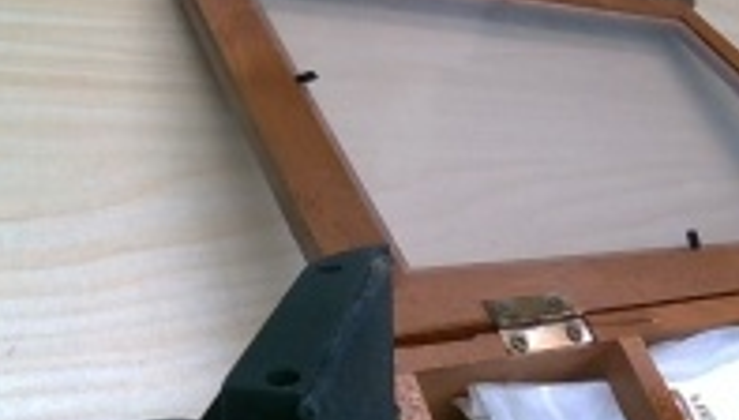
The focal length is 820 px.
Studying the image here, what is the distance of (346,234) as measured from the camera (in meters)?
0.193

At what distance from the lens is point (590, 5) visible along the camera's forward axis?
368mm

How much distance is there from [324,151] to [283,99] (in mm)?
24

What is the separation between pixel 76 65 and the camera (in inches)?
10.25

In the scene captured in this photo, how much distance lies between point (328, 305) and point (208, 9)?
0.189m

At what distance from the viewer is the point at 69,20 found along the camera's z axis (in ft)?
0.892

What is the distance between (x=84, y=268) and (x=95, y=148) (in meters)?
0.041

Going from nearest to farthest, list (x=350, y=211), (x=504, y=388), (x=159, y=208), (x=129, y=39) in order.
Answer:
1. (x=504, y=388)
2. (x=350, y=211)
3. (x=159, y=208)
4. (x=129, y=39)

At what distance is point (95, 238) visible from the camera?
222 millimetres

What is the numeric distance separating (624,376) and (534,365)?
0.023m

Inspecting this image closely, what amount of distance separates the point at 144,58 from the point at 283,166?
0.087 metres

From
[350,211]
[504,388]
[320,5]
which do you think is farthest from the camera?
[320,5]

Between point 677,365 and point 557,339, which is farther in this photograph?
point 677,365

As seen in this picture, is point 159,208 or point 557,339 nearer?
point 557,339

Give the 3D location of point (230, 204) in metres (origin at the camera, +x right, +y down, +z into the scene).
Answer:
(-0.038, -0.001, 0.244)

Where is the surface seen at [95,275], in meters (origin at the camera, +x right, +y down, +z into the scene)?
(-0.066, 0.017, 0.215)

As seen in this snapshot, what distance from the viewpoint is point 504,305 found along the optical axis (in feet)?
0.610

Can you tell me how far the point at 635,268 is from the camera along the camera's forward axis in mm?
212

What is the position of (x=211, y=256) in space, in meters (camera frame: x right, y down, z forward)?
(-0.041, 0.013, 0.229)

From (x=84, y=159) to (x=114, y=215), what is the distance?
2.0cm

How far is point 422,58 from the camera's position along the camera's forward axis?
30.2 cm

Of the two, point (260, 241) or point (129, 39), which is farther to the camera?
point (129, 39)

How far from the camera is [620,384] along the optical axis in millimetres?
185
